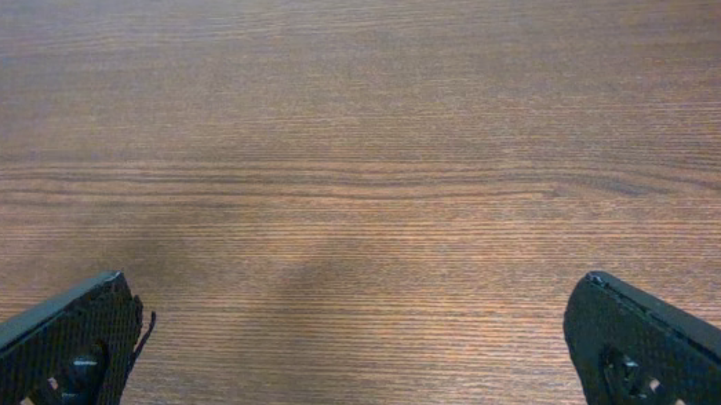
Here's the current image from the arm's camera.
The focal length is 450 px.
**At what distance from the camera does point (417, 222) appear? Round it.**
Approx. 27 centimeters.

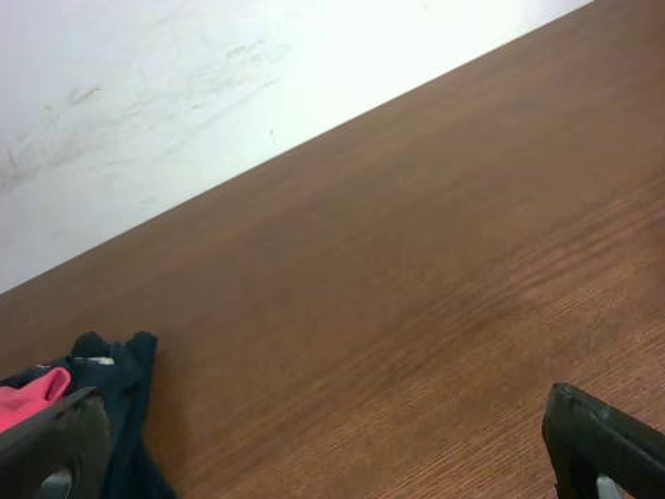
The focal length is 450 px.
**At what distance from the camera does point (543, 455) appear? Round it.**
Approx. 22 centimeters.

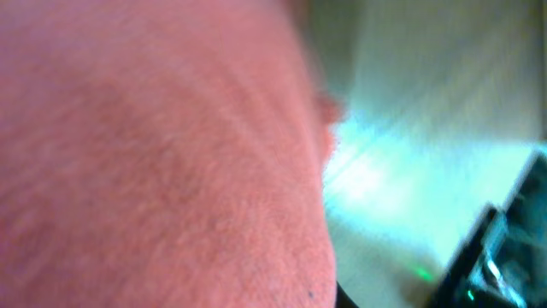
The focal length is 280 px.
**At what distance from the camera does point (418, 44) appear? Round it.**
Approx. 34 centimeters.

